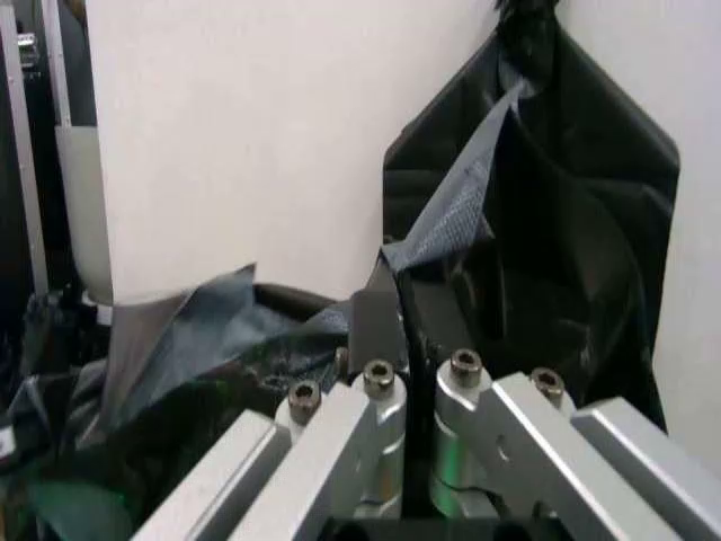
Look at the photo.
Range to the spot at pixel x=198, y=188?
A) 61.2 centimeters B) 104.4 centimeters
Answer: A
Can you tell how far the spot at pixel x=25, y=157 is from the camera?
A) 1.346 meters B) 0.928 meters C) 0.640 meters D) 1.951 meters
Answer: B
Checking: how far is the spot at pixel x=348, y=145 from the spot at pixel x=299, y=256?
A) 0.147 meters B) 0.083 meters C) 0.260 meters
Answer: A
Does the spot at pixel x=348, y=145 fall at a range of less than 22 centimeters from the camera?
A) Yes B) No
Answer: B
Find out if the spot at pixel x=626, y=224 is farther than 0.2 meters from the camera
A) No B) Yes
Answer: B
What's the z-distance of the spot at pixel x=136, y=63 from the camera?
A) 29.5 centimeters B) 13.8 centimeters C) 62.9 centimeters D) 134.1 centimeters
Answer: C
